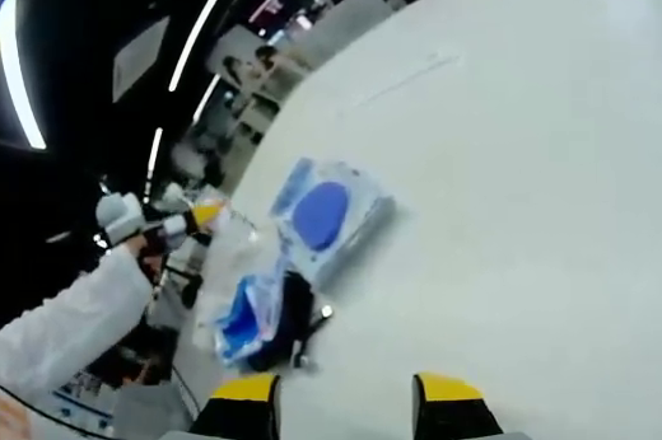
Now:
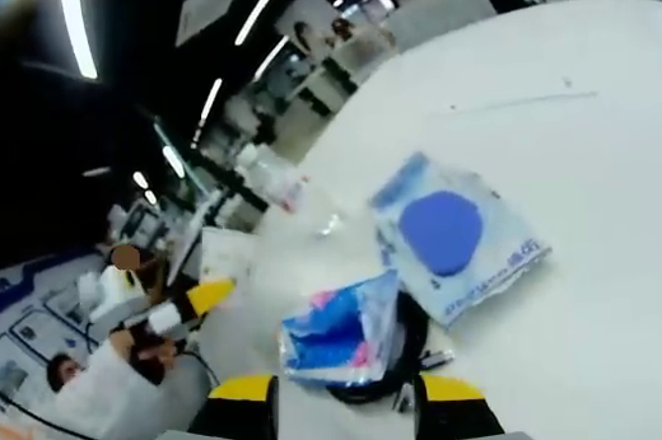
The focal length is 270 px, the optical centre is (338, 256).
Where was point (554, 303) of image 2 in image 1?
[407, 242]
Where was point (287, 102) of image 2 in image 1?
[228, 139]
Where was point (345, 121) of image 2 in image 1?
[266, 146]
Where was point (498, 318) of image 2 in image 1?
[362, 270]
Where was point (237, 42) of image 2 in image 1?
[171, 88]
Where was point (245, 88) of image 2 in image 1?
[186, 133]
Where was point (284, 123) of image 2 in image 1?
[229, 162]
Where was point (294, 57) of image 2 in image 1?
[228, 94]
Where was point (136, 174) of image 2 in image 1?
[96, 237]
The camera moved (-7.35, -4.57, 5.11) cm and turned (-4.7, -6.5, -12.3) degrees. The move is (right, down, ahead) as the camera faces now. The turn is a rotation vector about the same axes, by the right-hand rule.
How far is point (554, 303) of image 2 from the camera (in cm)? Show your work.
In image 1: (407, 242)
Lens distortion: too large to triangulate
Estimated depth ≈ 14.2 cm
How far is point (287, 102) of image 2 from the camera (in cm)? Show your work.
In image 1: (228, 139)
Lens distortion: too large to triangulate
Estimated depth ≈ 386.6 cm
